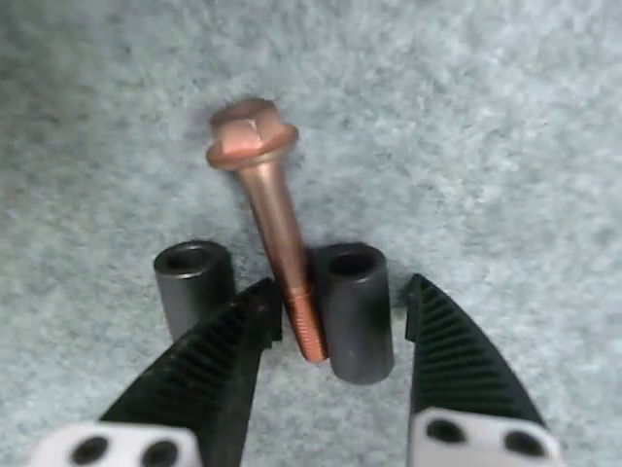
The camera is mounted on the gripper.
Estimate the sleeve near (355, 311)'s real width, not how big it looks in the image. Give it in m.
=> Approximately 0.019 metres.
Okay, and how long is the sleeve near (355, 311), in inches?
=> Approximately 1.6 inches.
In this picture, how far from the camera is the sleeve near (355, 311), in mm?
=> Approximately 112 millimetres.
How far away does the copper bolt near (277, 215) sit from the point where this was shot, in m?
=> Approximately 0.108 metres.
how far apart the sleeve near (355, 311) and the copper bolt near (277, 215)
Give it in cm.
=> Approximately 3.1 centimetres.
